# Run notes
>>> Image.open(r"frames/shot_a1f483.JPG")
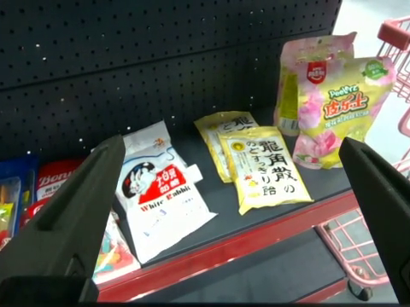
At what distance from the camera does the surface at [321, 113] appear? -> about 47.6 centimetres
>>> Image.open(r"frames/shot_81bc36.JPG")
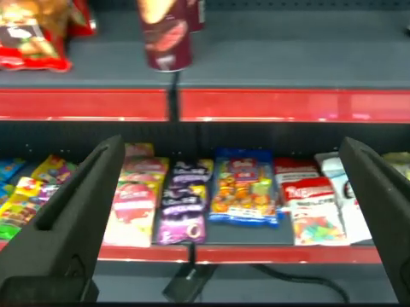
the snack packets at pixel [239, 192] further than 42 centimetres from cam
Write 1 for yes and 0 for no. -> 1
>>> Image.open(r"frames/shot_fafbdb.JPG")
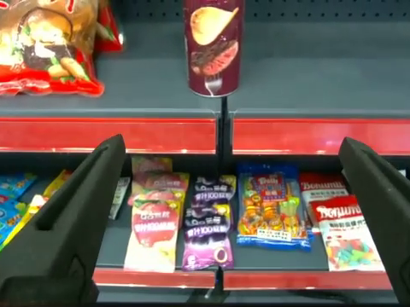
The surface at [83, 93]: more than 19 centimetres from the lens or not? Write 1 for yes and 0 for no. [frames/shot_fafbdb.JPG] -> 1
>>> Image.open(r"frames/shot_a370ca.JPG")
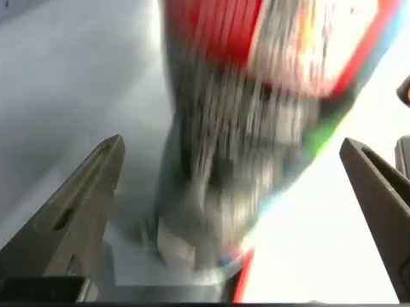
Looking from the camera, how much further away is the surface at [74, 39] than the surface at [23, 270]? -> about 22.0 centimetres
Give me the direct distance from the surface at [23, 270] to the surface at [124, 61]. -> about 24.3 centimetres
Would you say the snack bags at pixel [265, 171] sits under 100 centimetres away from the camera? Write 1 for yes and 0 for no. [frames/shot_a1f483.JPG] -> 1
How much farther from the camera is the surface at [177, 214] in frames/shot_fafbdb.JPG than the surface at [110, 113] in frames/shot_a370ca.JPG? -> 41.7 centimetres
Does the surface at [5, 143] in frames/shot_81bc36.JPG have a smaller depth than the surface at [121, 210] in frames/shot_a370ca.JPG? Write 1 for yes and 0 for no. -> 0
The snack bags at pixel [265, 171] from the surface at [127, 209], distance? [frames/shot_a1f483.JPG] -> about 24.6 centimetres
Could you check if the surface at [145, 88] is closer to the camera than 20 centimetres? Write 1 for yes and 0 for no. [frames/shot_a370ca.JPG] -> 0
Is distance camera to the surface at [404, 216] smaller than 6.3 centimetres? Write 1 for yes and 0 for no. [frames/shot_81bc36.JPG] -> 0
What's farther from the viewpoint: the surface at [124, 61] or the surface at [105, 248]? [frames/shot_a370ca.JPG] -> the surface at [124, 61]
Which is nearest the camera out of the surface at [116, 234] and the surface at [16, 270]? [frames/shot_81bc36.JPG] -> the surface at [16, 270]
